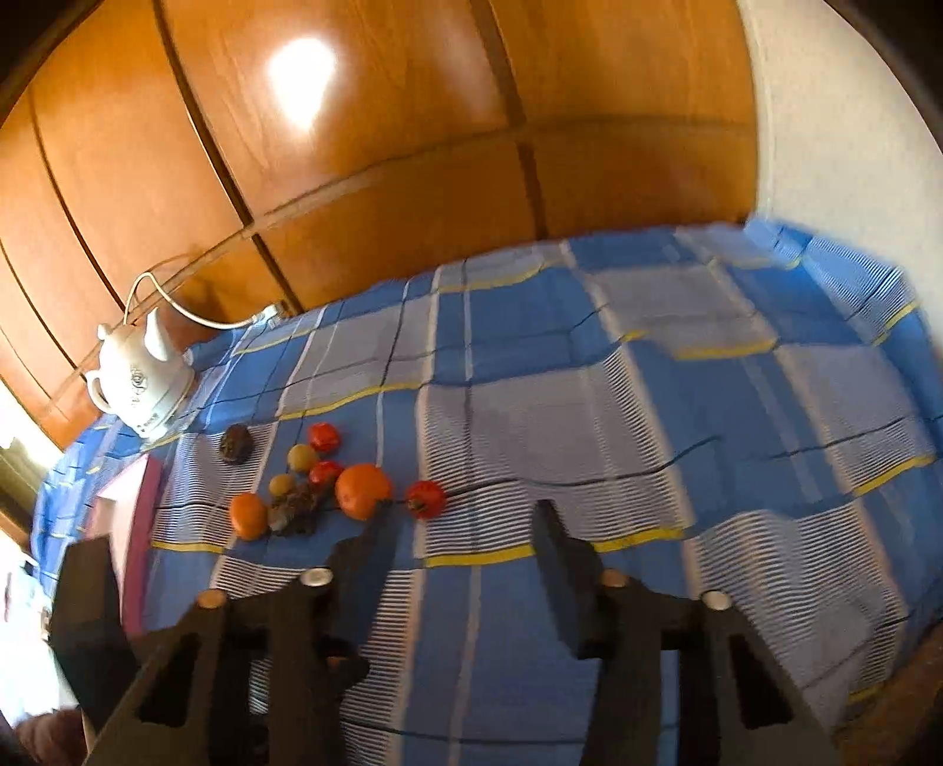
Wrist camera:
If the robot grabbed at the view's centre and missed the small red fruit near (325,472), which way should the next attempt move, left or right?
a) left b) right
a
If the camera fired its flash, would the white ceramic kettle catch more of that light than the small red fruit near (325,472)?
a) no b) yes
a
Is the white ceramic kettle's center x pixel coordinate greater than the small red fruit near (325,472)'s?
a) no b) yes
a
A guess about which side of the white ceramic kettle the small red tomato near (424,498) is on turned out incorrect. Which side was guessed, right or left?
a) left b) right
a
